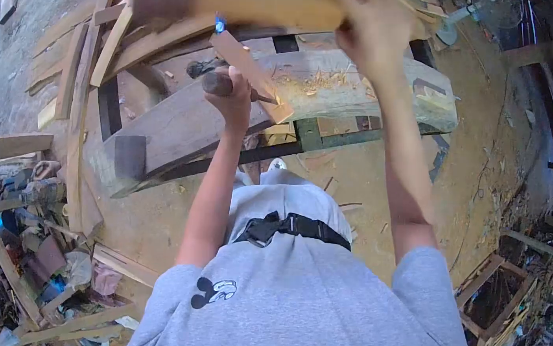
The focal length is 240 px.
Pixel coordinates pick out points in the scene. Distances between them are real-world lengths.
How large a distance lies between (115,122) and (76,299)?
119.4cm

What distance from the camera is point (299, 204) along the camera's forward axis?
1.338 feet

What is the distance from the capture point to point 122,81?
44.87 inches

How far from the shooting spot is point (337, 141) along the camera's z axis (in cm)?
65.4

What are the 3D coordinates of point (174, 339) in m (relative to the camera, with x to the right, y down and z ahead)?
(-0.089, 0.150, 0.166)

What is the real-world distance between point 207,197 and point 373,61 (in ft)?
0.96

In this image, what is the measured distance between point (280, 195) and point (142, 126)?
35.9 cm

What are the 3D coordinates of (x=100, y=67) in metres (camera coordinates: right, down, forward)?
(-0.470, -0.305, 0.486)

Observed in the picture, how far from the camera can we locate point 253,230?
353 mm

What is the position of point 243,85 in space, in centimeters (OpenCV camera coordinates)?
(-4.6, -12.9, 34.1)

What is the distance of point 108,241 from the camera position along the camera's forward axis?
1.11m

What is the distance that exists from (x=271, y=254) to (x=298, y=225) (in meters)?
0.08

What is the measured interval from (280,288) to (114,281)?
4.683 feet

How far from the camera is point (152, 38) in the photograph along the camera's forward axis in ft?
1.74

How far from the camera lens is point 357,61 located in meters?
0.22

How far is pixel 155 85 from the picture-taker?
3.861 feet

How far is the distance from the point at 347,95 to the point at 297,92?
0.437ft

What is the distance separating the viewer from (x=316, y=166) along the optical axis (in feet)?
4.36
